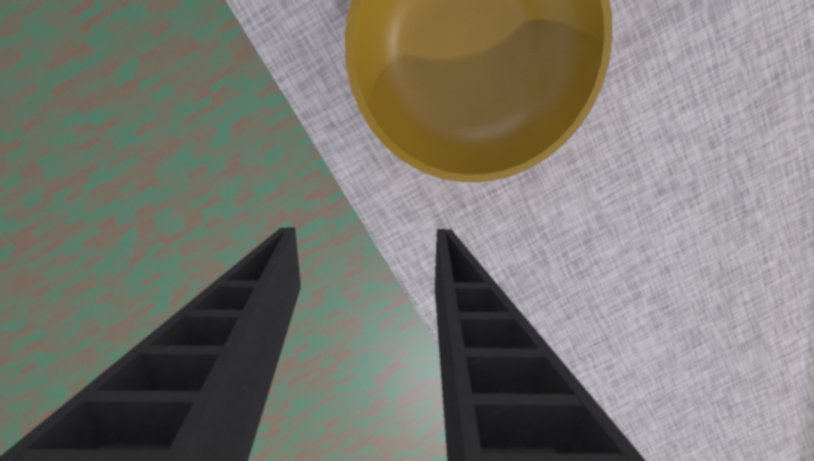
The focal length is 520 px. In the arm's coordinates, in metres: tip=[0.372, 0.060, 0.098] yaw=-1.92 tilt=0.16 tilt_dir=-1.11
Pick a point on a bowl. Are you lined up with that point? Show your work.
Bowl: at (476, 79)
Where the gripper would land: (359, 178)
Error right in the picture ≈ 0.046 m
Error up in the picture ≈ 0.039 m
Picture right, in the arm's axes = (cos(yaw), sin(yaw)) = (cos(-1.92), sin(-1.92)) = (-0.342, -0.940)
Picture up, in the arm's axes = (-sin(yaw), cos(yaw)) = (0.940, -0.342)
Move = error right × picture right + error up × picture up = 0.046 × (-0.342, -0.940) + 0.039 × (0.940, -0.342) = (0.021, -0.057) m
Goal = tip + move = (0.372, 0.060) + (0.021, -0.057) = (0.393, 0.003) m
Length of the move = √(0.021² + (-0.057)²) = 0.061 m
Lined up (within 0.02 m)? 0.061 ≥ 0.02, so no
